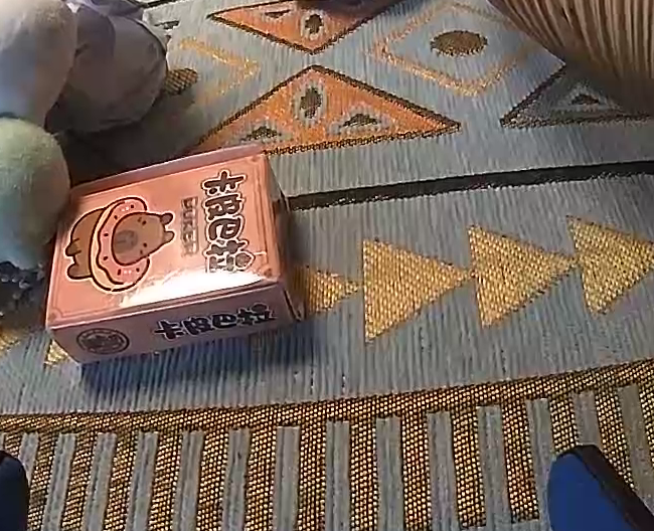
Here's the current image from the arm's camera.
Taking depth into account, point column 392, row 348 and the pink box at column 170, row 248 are 54 millimetres apart.
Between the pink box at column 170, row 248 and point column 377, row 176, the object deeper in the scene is point column 377, row 176.
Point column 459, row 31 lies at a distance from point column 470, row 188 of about 76 millimetres.
